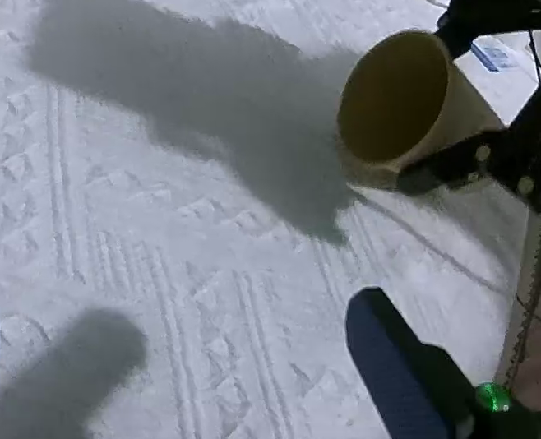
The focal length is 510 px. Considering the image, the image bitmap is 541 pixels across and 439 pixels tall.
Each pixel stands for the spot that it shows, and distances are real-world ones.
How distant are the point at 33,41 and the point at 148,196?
0.101 metres

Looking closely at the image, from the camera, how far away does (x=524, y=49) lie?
65.7cm

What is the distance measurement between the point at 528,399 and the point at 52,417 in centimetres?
90.8

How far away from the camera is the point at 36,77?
0.655 feet

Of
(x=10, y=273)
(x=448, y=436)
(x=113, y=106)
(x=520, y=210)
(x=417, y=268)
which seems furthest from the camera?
(x=520, y=210)

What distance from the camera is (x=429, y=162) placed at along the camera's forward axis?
228 mm

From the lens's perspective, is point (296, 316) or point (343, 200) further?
point (343, 200)

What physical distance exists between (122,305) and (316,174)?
129 mm

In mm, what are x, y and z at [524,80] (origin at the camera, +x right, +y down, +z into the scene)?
(329, -161, 567)

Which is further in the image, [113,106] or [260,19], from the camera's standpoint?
[260,19]

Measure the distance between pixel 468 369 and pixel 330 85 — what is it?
0.625 ft

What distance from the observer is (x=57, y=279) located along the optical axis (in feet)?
0.507

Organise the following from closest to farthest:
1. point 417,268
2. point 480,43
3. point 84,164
point 84,164 → point 417,268 → point 480,43

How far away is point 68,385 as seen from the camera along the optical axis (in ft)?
0.449

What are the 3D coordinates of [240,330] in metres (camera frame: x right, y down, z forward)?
(-0.010, 0.040, 0.180)

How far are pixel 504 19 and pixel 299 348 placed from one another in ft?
0.610

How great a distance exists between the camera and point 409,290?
23.9cm

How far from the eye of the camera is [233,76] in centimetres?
27.2

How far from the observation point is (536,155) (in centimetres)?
18.8

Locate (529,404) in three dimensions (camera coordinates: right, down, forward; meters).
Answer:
(0.482, 0.339, 0.790)

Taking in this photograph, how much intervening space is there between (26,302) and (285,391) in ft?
0.308

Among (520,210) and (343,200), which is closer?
(343,200)

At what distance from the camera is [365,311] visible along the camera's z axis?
11.2cm
